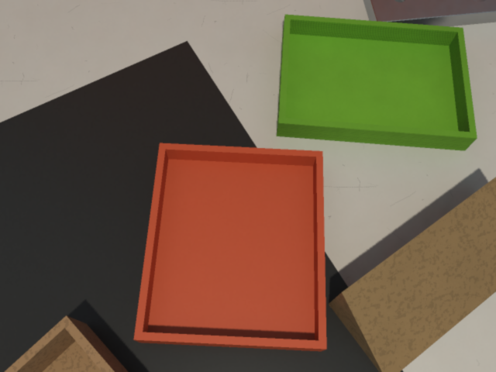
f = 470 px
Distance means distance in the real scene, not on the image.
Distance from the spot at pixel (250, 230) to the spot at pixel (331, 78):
5.7 inches
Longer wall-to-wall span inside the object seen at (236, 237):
4.9 inches
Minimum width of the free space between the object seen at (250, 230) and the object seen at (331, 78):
0.8 inches
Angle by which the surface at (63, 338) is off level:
90 degrees
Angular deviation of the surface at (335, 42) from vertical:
90 degrees
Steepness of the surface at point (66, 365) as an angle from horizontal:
0 degrees
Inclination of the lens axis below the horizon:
67 degrees
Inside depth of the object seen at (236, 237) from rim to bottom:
0.6 inches
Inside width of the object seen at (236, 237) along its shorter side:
4.2 inches
